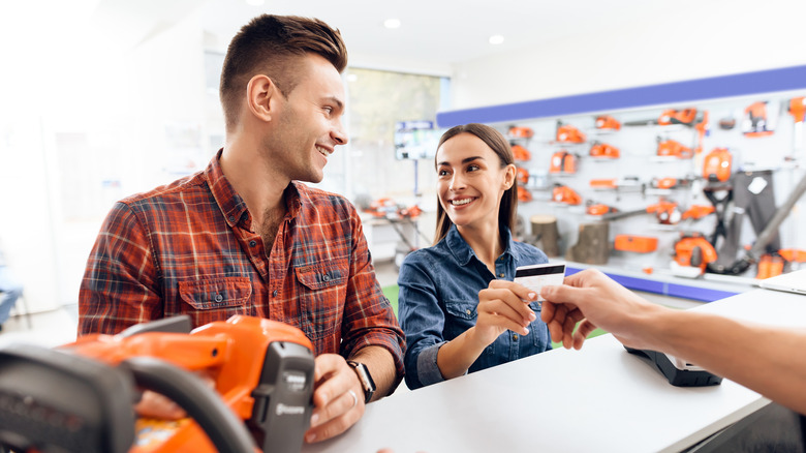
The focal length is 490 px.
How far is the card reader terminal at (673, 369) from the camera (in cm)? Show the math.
Edge pixels: (624, 347), (717, 385)
Physical span: about 25.6 cm
Apparent span = sqrt((717 - 624)^2 + (385 - 347)^2) = 100 px
Distance = focal length * physical span / apparent span = 490 * 25.6 / 100 = 125.4 cm
